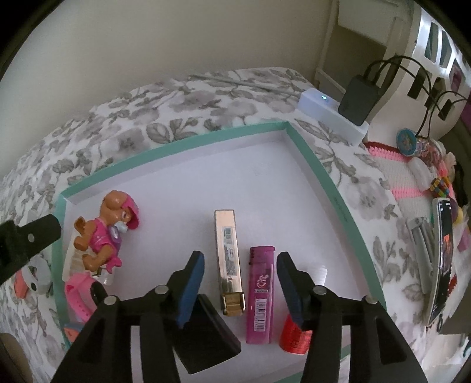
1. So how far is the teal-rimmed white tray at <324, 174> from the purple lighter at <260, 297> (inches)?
Estimated: 4.9 in.
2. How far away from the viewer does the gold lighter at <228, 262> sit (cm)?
It's about 12.6 cm away.
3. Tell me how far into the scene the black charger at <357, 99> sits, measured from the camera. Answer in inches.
It's about 6.7 in away.
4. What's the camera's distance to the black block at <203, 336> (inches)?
Somewhere near 3.8 in.
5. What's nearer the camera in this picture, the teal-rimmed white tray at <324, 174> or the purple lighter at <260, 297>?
That's the purple lighter.
